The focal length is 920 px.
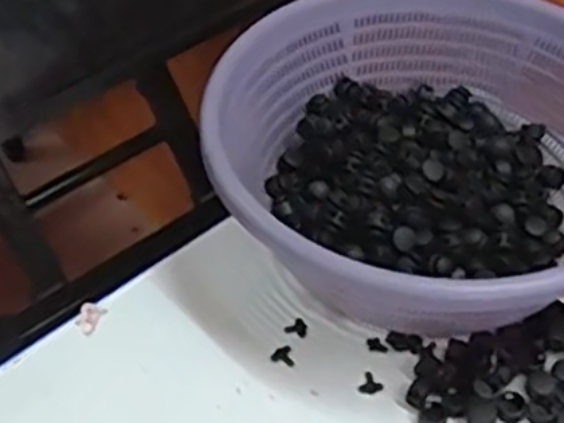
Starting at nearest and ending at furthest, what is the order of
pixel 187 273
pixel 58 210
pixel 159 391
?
pixel 159 391
pixel 187 273
pixel 58 210

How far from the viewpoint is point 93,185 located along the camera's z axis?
62.16 inches

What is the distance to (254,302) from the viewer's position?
0.612 meters

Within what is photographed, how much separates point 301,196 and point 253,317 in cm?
9.7

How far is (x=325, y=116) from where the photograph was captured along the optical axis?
68.2cm

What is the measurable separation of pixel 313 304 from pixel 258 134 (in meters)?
0.127

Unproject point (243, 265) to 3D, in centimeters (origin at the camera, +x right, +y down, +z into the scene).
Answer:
(-2.6, 3.6, 62.8)

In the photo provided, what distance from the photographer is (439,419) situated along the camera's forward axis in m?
0.549

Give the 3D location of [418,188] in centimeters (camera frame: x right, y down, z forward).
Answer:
(9.1, -1.5, 61.7)

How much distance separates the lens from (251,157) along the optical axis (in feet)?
2.103

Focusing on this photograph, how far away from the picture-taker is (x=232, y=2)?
0.671 metres

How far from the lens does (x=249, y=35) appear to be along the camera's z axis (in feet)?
2.078

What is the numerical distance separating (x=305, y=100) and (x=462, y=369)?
23.4 centimetres

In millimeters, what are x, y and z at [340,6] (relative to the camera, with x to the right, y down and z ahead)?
(43, -151, 673)

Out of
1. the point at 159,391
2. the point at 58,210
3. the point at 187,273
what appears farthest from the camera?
the point at 58,210

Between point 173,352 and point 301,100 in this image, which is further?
point 301,100

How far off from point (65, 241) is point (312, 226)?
104.9 centimetres

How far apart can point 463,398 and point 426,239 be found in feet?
0.363

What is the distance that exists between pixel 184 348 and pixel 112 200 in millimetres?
1029

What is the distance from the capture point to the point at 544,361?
56.2 cm

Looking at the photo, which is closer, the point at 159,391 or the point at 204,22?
the point at 159,391

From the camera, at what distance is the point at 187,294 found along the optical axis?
62.1cm

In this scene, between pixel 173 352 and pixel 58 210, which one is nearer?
pixel 173 352
